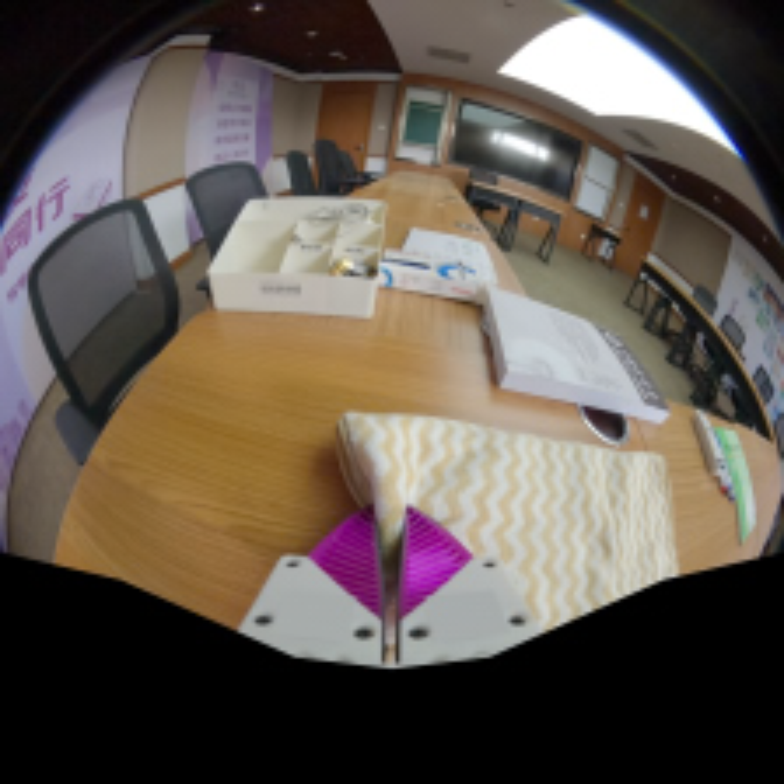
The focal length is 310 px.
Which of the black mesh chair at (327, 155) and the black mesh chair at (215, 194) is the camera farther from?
the black mesh chair at (327, 155)
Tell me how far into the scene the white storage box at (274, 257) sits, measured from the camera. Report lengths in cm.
~38.9 cm
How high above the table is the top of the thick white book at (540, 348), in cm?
~3.2 cm
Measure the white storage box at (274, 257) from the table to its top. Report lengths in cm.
~10.8 cm
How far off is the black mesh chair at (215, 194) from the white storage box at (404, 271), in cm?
~96.8 cm
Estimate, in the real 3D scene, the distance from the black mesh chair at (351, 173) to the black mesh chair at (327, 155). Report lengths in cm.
~66.3 cm
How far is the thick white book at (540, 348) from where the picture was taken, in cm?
~33.1 cm
